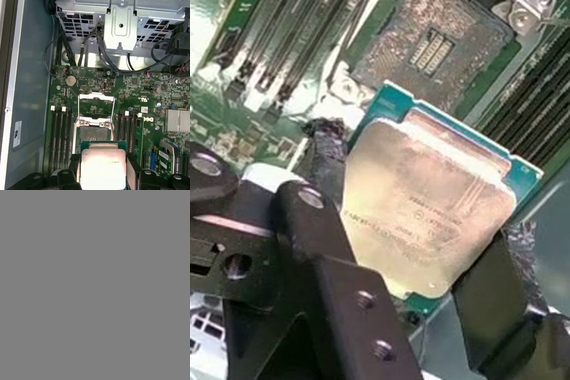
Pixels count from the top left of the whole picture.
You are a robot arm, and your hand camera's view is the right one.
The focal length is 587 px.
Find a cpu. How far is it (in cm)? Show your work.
Pixel: (430, 203)
Edge pixels: (346, 156), (486, 245)
Apparent span = √((486 - 346)² + (245 - 156)²) = 166 px
Actual span ≈ 4.2 cm
Distance = focal length × actual span / apparent span = 587 × 4.2 / 166 = 14.9 cm
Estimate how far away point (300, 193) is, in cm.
11.0
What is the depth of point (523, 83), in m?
0.275
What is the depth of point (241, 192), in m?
0.111
